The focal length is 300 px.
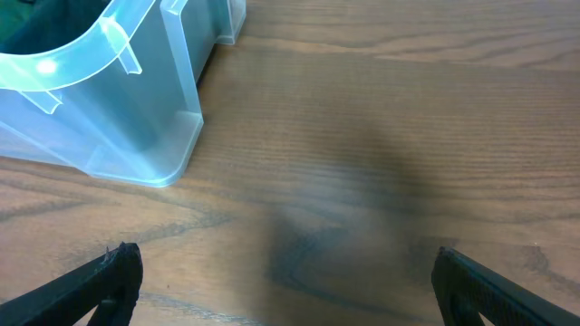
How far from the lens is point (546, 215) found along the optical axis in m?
0.21

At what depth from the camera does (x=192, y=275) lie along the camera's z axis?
193 mm

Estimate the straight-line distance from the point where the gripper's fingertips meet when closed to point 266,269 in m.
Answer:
0.11

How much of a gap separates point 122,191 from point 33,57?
0.457 feet

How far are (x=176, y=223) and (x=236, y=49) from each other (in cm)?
18.7

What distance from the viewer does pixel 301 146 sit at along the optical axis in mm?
243

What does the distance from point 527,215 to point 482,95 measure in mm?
116

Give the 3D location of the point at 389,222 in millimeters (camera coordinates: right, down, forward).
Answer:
(73, 43, 210)

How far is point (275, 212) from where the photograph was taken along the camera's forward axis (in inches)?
8.44

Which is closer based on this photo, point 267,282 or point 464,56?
point 267,282

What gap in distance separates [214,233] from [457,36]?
315 mm

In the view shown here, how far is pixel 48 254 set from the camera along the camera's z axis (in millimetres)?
201

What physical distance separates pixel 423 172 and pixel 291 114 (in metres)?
0.12

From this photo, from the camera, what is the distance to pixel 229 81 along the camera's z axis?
11.05 inches

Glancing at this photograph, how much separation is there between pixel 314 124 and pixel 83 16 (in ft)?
0.62

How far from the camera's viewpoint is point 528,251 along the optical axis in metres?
0.20

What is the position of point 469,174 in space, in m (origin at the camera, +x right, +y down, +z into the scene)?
(0.143, 0.010, 0.228)

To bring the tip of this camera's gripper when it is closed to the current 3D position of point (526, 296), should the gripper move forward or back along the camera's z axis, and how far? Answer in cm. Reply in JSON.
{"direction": "back", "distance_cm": 3.1}

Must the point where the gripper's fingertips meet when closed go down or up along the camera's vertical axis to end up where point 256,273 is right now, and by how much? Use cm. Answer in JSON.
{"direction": "down", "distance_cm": 3.9}

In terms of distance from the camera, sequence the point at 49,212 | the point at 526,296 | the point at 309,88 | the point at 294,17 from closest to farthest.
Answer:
the point at 526,296
the point at 49,212
the point at 309,88
the point at 294,17

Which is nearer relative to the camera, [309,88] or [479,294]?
[479,294]

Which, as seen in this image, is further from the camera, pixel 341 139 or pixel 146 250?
pixel 341 139

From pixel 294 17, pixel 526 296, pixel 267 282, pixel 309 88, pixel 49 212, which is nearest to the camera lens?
pixel 526 296

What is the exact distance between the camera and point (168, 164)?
0.707 feet

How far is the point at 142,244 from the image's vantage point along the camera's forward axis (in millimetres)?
204

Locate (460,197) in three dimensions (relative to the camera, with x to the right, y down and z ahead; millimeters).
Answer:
(130, 27, 219)

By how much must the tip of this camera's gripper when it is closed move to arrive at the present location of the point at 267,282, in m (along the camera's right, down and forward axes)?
(-0.013, 0.043, 0.096)
